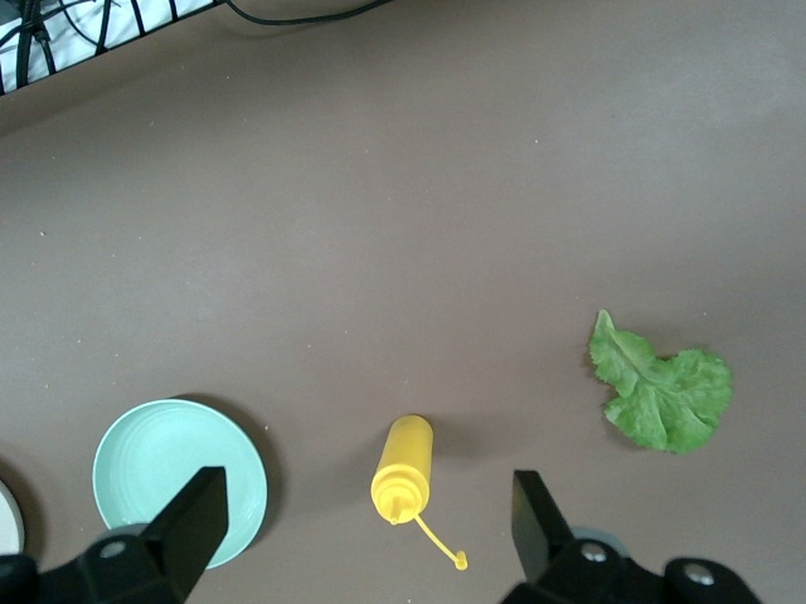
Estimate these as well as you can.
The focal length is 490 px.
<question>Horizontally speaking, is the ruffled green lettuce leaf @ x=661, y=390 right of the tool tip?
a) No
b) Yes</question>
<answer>b) Yes</answer>
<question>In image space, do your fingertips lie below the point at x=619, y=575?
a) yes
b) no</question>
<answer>b) no</answer>
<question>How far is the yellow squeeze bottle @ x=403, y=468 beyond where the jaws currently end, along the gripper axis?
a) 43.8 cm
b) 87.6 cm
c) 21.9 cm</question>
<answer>c) 21.9 cm</answer>
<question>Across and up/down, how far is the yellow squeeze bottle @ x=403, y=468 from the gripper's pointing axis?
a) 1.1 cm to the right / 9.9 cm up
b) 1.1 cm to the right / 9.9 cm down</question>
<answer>b) 1.1 cm to the right / 9.9 cm down</answer>
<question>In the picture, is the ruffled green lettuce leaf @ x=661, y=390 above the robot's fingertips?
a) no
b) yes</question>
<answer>b) yes</answer>
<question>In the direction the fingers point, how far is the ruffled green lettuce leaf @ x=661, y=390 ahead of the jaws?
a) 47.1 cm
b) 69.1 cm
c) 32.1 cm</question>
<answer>c) 32.1 cm</answer>
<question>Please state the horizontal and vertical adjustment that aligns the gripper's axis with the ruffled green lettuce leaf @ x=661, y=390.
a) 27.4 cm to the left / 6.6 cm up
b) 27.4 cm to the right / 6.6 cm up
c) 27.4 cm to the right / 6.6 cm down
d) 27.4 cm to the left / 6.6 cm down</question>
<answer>c) 27.4 cm to the right / 6.6 cm down</answer>
